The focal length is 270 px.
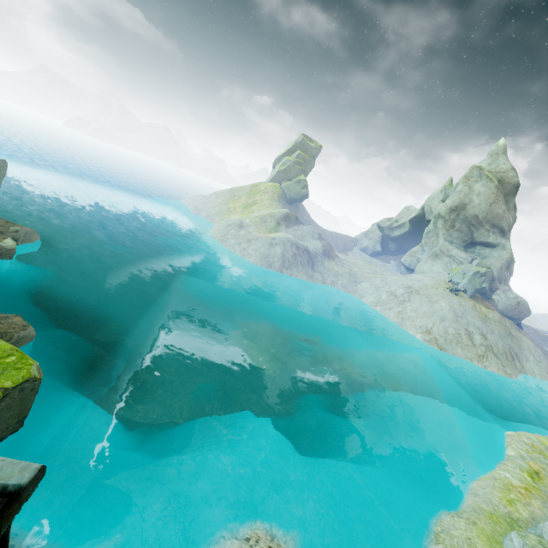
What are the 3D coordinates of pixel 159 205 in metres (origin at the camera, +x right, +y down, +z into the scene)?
(-27.09, -16.13, 64.94)

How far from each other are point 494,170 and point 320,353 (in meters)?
46.7

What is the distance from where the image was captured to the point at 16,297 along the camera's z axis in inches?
765

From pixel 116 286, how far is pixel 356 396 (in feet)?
101

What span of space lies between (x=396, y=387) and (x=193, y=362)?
72.2 ft

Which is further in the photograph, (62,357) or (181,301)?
(181,301)

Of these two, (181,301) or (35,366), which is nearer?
(35,366)

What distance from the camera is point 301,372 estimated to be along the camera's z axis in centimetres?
2778

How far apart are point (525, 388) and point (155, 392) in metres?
41.5

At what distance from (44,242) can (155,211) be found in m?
24.3

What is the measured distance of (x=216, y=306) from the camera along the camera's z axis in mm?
32500

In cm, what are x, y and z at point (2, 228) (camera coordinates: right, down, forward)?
(-1964, -332, 1986)

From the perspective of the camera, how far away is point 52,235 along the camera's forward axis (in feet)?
145

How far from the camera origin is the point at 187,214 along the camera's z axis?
6009 centimetres

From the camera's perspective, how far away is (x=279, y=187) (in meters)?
64.9

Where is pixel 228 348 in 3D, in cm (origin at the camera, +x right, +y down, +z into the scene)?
(-501, 819, 2997)

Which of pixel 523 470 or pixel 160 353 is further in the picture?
pixel 160 353

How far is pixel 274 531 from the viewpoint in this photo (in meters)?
9.36

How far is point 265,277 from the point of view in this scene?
3906 cm

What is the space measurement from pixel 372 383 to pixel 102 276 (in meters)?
34.4

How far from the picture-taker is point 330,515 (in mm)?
10773

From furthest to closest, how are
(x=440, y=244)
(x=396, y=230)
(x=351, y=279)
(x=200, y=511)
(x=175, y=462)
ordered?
(x=396, y=230)
(x=440, y=244)
(x=351, y=279)
(x=175, y=462)
(x=200, y=511)

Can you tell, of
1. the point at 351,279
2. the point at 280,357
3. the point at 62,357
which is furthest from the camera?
the point at 351,279
